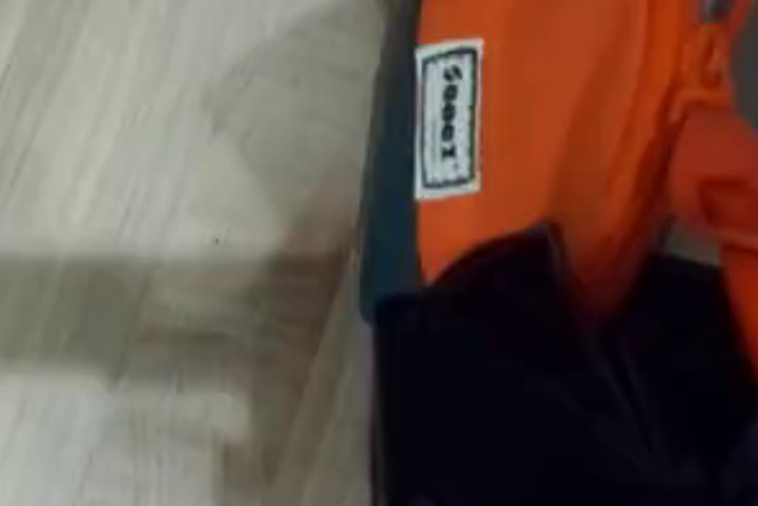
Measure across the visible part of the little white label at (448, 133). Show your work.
Physical size ≈ 3.3 cm
Endpoints: (448, 42), (448, 196)
Apparent size = 196 - 42 = 154 px
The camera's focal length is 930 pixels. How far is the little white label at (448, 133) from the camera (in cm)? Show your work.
Depth = focal length × physical size / apparent size = 930 × 3.3 / 154 = 19.9 cm
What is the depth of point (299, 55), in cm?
26.8
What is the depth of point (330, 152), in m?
0.265
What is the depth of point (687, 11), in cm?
18.0
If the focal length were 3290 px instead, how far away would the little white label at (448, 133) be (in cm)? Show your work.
Depth = focal length × physical size / apparent size = 3290 × 3.3 / 154 = 70.5 cm
